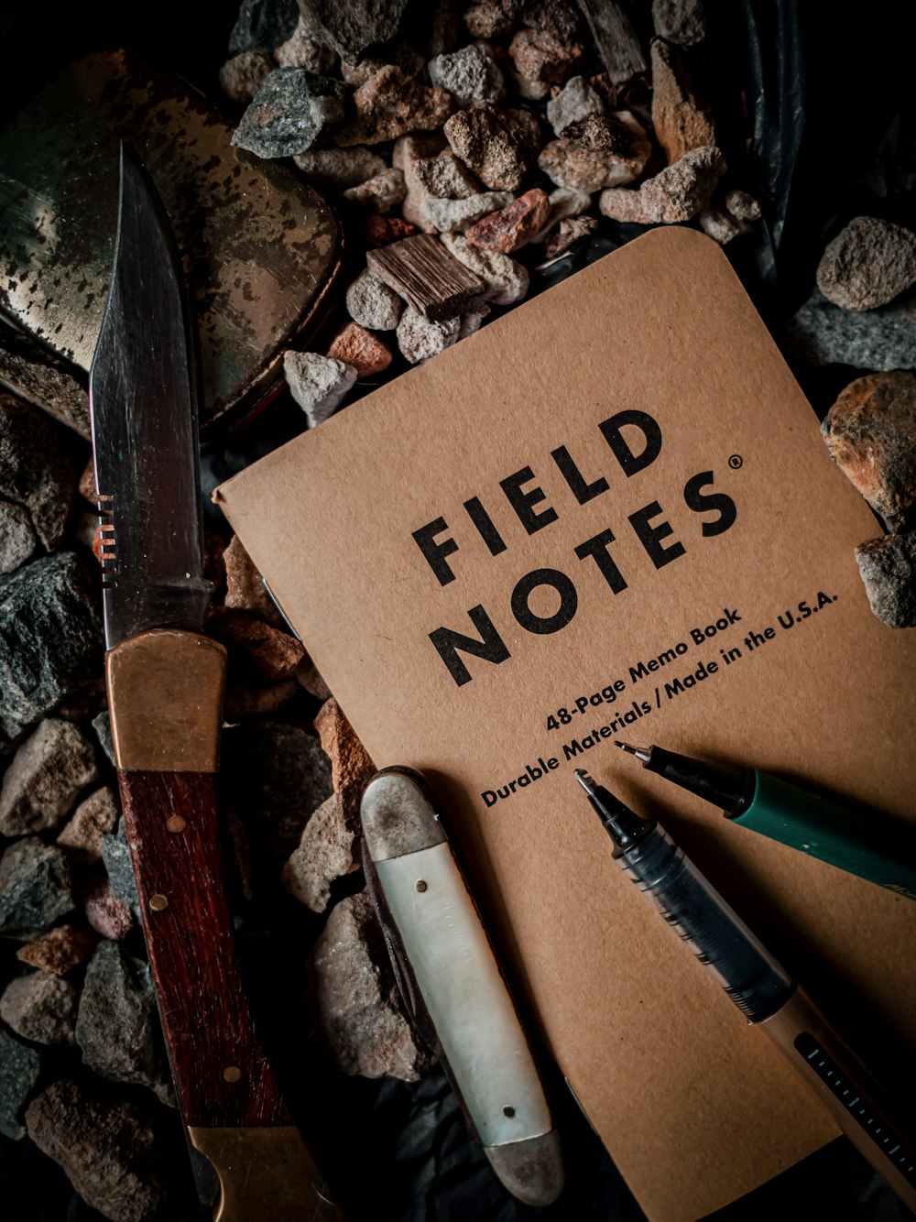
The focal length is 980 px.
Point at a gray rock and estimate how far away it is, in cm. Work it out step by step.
Position in the image: (362, 998)
Opposite edges: (335, 908), (387, 1074)
Span in the image = sqrt((387 - 335)**2 + (1074 - 908)**2) = 174 px
Physical span ~ 2.9 cm
Depth = focal length * physical span / span in the image = 980 * 2.9 / 174 = 16.3 cm
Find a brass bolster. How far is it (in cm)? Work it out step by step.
Position in the image: (167, 702)
Opposite edges: (165, 628), (168, 771)
Span in the image = sqrt((168 - 165)**2 + (771 - 628)**2) = 143 px
Physical span ~ 2.3 cm
Depth = focal length * physical span / span in the image = 980 * 2.3 / 143 = 15.8 cm
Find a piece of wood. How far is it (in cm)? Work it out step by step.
Position in the image: (196, 952)
Opposite edges: (157, 774), (233, 1123)
Span in the image = sqrt((233 - 157)**2 + (1123 - 774)**2) = 357 px
Physical span ~ 5.7 cm
Depth = focal length * physical span / span in the image = 980 * 5.7 / 357 = 15.6 cm
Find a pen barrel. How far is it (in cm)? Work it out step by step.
Position in the image: (709, 925)
Opposite edges: (637, 845), (777, 1009)
Span in the image = sqrt((777 - 637)**2 + (1009 - 845)**2) = 216 px
Physical span ~ 3.3 cm
Depth = focal length * physical span / span in the image = 980 * 3.3 / 216 = 15.0 cm
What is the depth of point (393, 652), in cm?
15.9
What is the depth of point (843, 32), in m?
0.161
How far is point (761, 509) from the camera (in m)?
0.160
